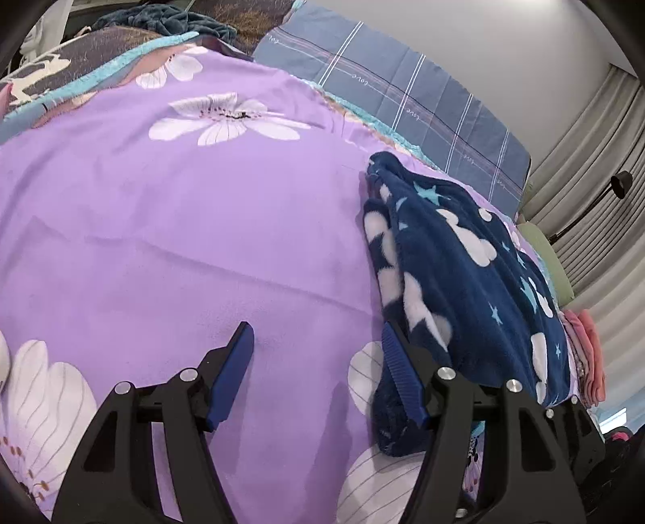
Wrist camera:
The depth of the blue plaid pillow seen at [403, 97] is 31.0 inches.
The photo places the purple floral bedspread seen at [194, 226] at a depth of 6.0 inches.
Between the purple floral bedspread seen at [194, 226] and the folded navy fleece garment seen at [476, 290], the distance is 8.3 inches.
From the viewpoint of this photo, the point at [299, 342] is 5.3 inches away.
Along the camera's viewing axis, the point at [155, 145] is 8.1 inches out.
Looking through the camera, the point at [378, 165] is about 10.7 inches away.
